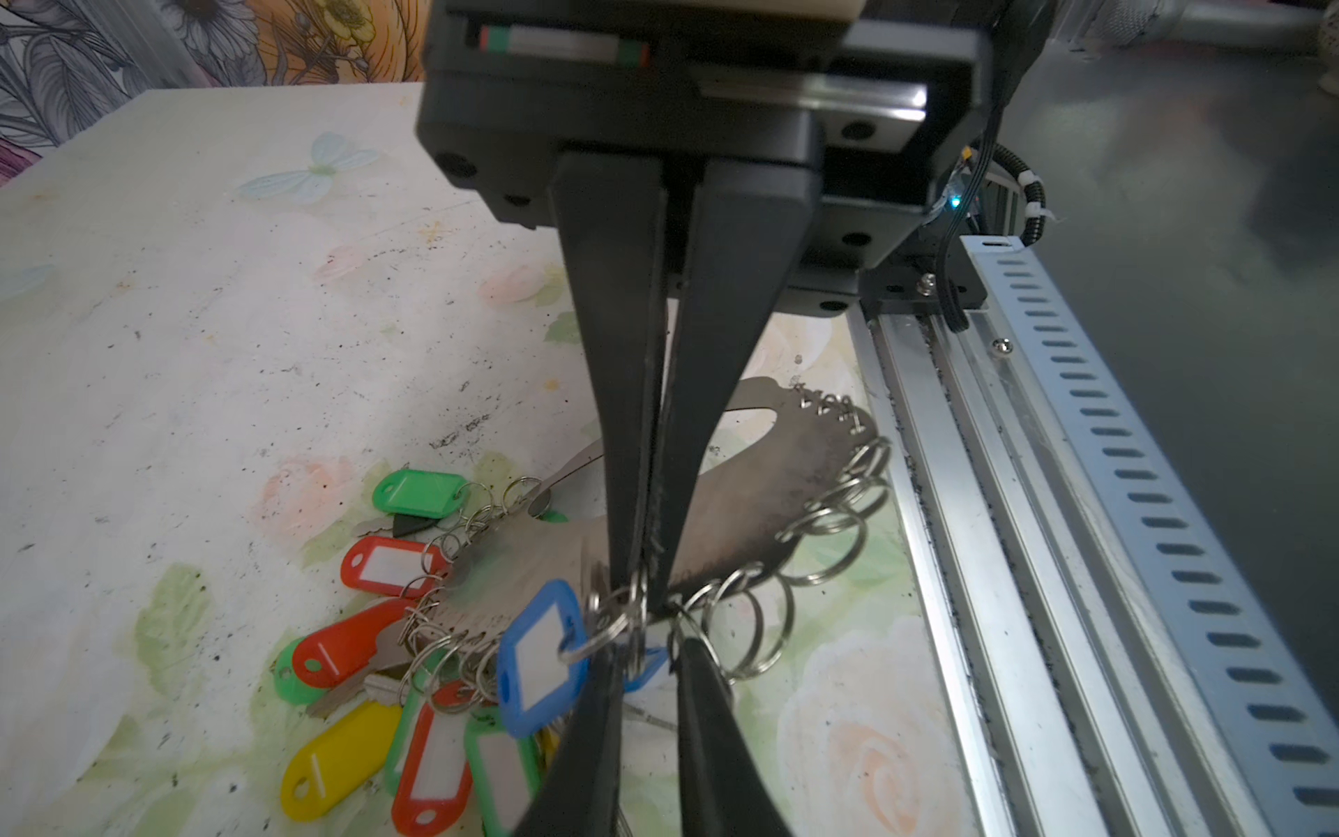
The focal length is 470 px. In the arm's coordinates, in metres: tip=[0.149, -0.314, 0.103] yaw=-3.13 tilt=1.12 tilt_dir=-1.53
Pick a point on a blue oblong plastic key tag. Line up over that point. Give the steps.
Blue oblong plastic key tag: pixel (541, 684)
Spot straight below the gripper: (668, 726)
Gap right in the picture ≈ -0.024 m
Gap up in the picture ≈ -0.001 m
Picture right, in the arm's axes = (cos(yaw), sin(yaw)) = (cos(-3.13), sin(-3.13)) = (-1.000, -0.012)
Picture up, in the arm's axes = (-sin(yaw), cos(yaw)) = (0.012, -1.000)
Move = gap right * picture right + gap up * picture up = -0.024 * (-1.000, -0.012) + (-0.001) * (0.012, -1.000) = (0.024, 0.001) m
New position = tip + move = (0.149, -0.314) + (0.024, 0.001) = (0.173, -0.313) m
Distance to move = sqrt(0.024^2 + 0.001^2) = 0.024 m
Lined up to begin with (within 0.02 m)? 0.024 >= 0.02, so no
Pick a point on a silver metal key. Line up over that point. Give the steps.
Silver metal key: pixel (392, 655)
Spot straight below the gripper: (668, 726)
Gap right in the picture ≈ -0.102 m
Gap up in the picture ≈ 0.021 m
Picture right, in the arm's axes = (cos(yaw), sin(yaw)) = (cos(-3.13), sin(-3.13)) = (-1.000, -0.012)
Picture up, in the arm's axes = (-sin(yaw), cos(yaw)) = (0.012, -1.000)
Move = gap right * picture right + gap up * picture up = -0.102 * (-1.000, -0.012) + 0.021 * (0.012, -1.000) = (0.102, -0.020) m
New position = tip + move = (0.149, -0.314) + (0.102, -0.020) = (0.251, -0.334) m
Distance to move = sqrt(0.102^2 + (-0.020)^2) = 0.104 m
Lined up to begin with (within 0.02 m)? 0.104 >= 0.02, so no
